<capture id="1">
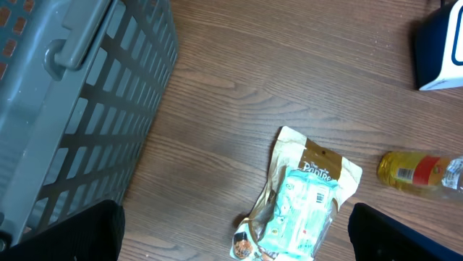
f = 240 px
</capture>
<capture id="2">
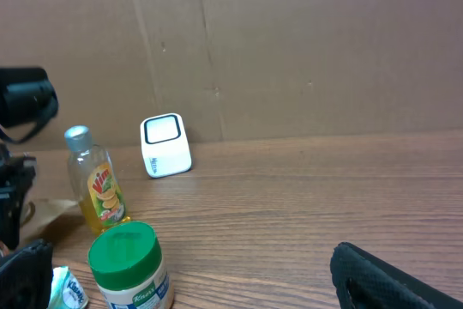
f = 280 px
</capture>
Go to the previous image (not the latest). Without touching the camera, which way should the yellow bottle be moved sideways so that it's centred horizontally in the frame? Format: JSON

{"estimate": "left"}

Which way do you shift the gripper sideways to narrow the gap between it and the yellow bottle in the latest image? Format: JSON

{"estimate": "left"}

